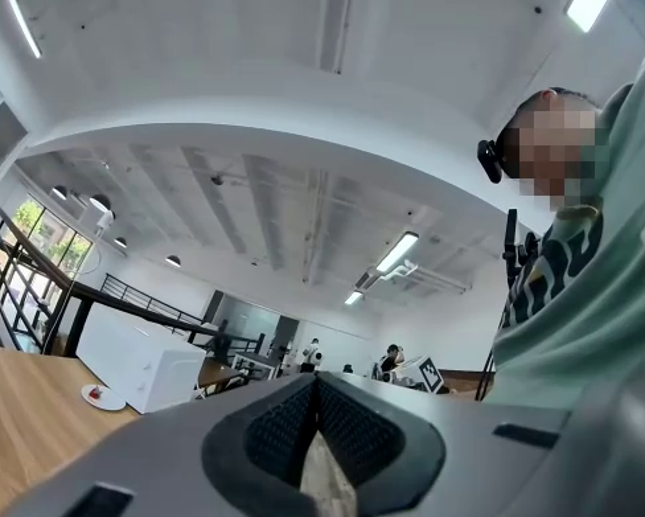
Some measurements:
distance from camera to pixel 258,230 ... 5222 mm.
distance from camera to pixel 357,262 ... 4682 mm.
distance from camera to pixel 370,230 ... 3590 mm.
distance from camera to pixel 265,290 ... 6120 mm.
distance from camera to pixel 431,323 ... 3824 mm.
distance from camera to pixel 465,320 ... 2889 mm.
